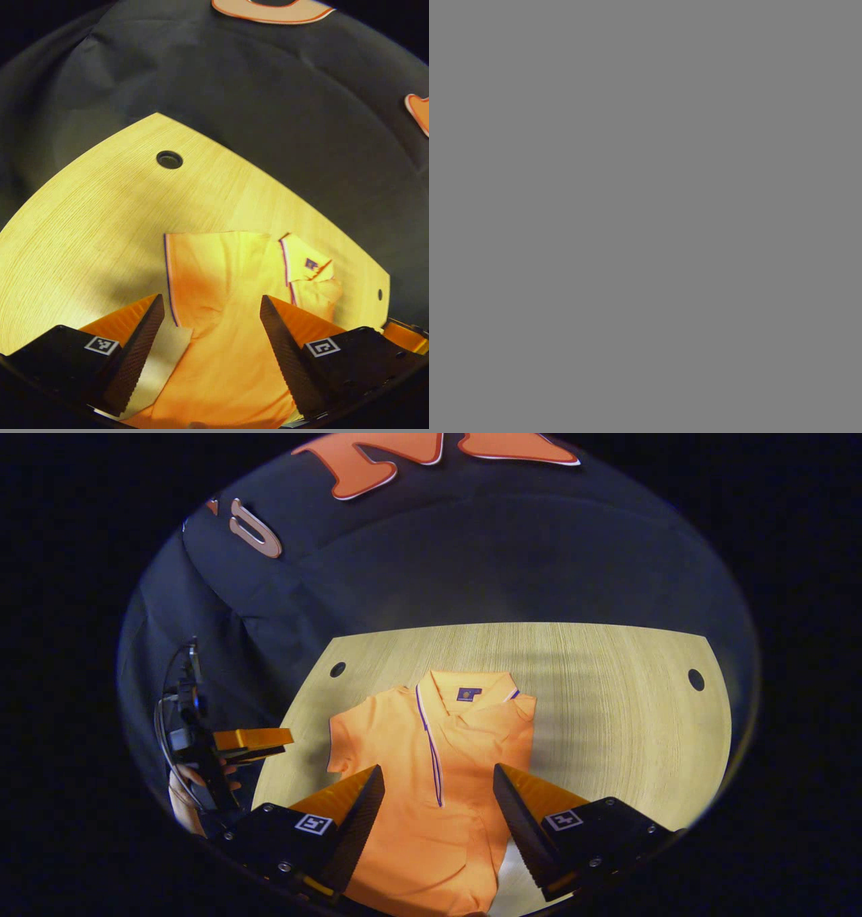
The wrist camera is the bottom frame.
i need the depth for pixel (x=464, y=758)
I need it in centimeters. Answer: 28
Let me know the depth of the wooden table near (x=606, y=715). I need it in centimeters. Answer: 24
Distance of pixel (x=591, y=774) from the lens in centimeters? Answer: 20
Kindly provide the distance between the wooden table near (x=606, y=715) and pixel (x=463, y=641). I need it in centimeters. Answer: 31
